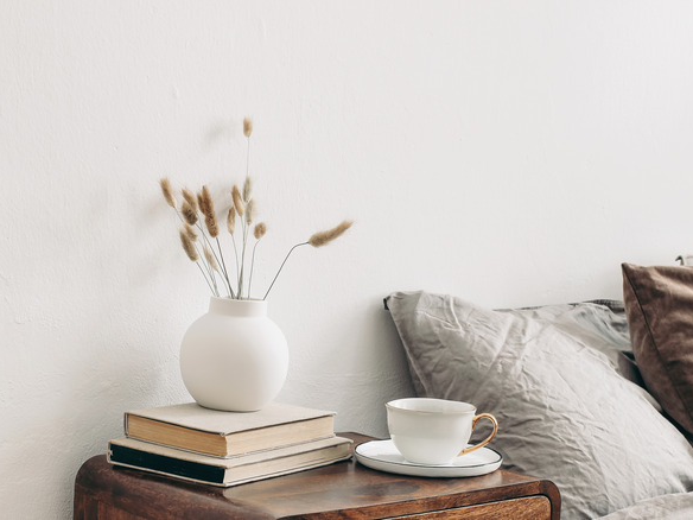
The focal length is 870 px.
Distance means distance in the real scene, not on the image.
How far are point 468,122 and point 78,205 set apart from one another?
0.76 m

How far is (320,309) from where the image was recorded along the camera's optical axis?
1.37 metres

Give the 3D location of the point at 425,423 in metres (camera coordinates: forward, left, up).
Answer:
(1.04, -0.09, -0.19)

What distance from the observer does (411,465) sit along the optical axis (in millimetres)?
1041

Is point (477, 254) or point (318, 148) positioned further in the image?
point (477, 254)

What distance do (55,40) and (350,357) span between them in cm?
67

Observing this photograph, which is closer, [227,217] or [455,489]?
[455,489]

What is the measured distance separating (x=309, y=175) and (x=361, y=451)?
45cm

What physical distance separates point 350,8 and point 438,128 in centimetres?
27

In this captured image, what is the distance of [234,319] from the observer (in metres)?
1.09

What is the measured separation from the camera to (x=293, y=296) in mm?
1334

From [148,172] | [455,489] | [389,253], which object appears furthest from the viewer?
[389,253]

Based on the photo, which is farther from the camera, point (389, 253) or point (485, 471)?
point (389, 253)

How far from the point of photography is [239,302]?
110cm

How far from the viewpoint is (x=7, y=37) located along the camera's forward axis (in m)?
1.04

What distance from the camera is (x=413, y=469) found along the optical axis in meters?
1.04

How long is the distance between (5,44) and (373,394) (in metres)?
0.78

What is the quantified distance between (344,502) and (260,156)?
0.57 metres

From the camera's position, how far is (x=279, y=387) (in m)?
1.12

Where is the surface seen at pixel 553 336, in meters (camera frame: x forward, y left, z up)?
(1.44, -0.34, -0.13)

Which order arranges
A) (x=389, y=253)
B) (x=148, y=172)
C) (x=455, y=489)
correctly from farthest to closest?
(x=389, y=253)
(x=148, y=172)
(x=455, y=489)

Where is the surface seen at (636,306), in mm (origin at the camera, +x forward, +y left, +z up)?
(1497, -493, -80)

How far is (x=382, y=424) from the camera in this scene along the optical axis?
1.47m
